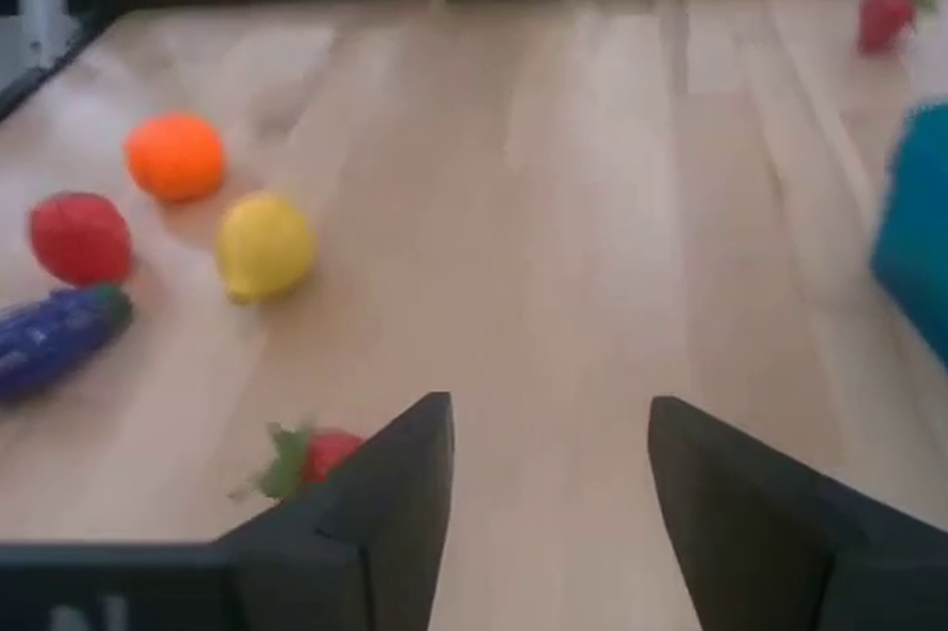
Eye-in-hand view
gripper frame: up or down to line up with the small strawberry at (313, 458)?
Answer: Down.
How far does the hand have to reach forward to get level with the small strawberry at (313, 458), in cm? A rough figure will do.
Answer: 9 cm.
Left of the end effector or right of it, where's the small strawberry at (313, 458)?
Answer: Left.
